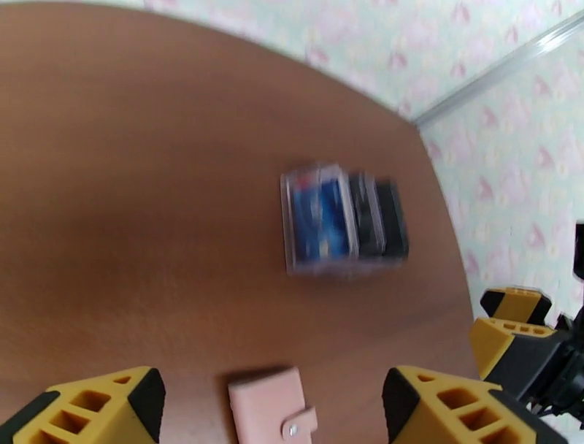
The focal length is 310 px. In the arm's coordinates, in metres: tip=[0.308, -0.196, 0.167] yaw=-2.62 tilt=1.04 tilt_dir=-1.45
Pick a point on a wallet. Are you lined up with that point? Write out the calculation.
Wallet: at (272, 413)
Where the gripper would land if lowered straight down: (167, 365)
Gap right in the picture ≈ 0.092 m
Gap up in the picture ≈ -0.040 m
Picture right, in the arm's axes = (cos(yaw), sin(yaw)) = (cos(-2.62), sin(-2.62)) = (-0.867, -0.498)
Picture up, in the arm's axes = (-sin(yaw), cos(yaw)) = (0.498, -0.867)
Move = gap right * picture right + gap up * picture up = 0.092 * (-0.867, -0.498) + (-0.040) * (0.498, -0.867) = (-0.100, -0.011) m
New position = tip + move = (0.308, -0.196) + (-0.100, -0.011) = (0.208, -0.207) m
Distance to move = sqrt((-0.100)^2 + (-0.011)^2) = 0.101 m
Lined up (within 0.02 m)? 0.101 >= 0.02, so no
